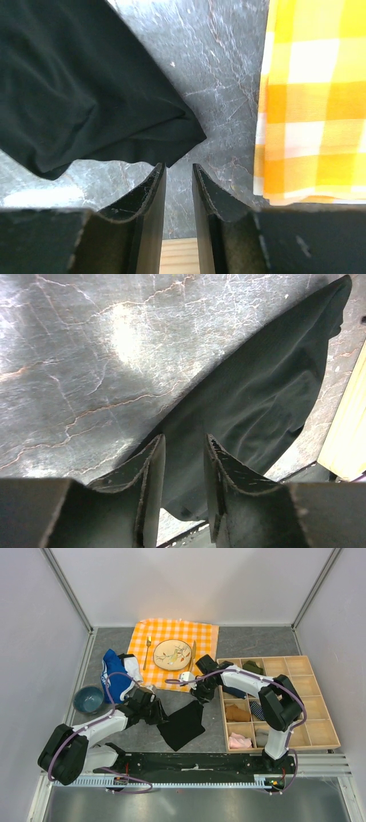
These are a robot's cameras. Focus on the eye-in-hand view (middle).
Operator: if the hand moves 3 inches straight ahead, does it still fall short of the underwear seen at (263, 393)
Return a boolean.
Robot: False
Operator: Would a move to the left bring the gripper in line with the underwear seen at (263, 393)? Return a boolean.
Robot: False
